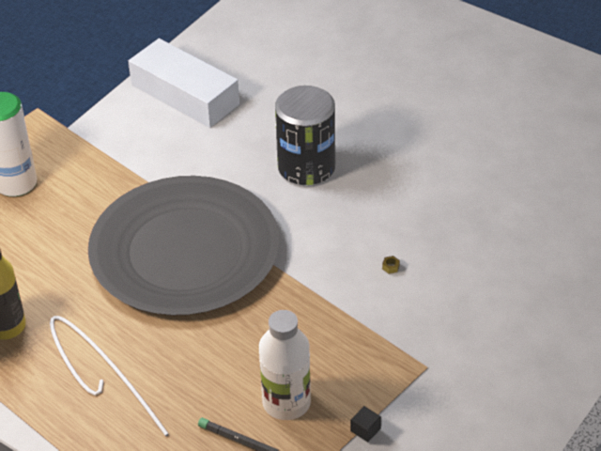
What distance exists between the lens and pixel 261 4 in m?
2.08

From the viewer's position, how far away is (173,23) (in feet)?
10.13

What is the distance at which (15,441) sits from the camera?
1545mm

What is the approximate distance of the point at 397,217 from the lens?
5.803ft

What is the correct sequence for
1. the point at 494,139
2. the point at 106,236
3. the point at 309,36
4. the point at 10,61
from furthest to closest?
the point at 10,61
the point at 309,36
the point at 494,139
the point at 106,236

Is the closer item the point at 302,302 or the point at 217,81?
the point at 302,302

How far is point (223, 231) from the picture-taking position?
5.741 feet

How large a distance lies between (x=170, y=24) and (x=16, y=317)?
61.21 inches

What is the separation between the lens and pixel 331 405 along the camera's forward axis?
1.57 metres

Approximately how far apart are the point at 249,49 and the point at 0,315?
0.59 m

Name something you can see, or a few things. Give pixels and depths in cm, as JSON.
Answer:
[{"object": "plate", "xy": [183, 244], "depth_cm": 173.6}, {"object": "cube", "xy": [365, 424], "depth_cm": 152.0}]

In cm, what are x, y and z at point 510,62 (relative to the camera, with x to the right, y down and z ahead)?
(28.9, -22.4, 197.3)

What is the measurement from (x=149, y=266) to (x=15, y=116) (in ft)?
0.79

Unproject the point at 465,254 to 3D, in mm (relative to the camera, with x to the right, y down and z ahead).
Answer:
(198, 34, 1723)

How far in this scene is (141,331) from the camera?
164.7 cm

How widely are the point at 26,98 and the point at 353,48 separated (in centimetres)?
112.2

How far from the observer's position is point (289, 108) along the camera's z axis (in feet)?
5.74

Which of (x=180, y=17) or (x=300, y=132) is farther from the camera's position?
(x=180, y=17)
